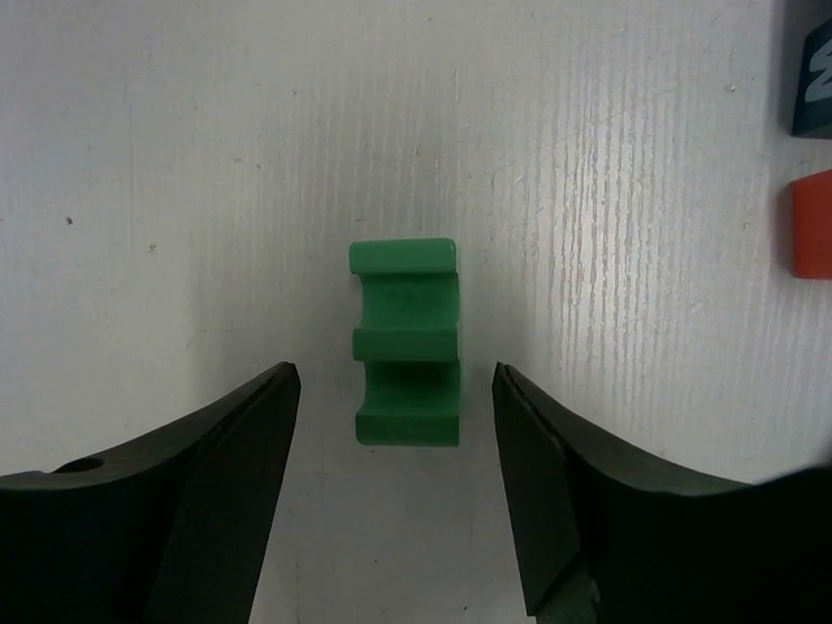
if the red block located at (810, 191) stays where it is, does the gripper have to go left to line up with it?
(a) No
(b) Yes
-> a
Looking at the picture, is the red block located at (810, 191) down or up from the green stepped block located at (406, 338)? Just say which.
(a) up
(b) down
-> a
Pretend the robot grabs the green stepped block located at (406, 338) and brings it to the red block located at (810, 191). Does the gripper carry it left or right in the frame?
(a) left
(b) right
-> b
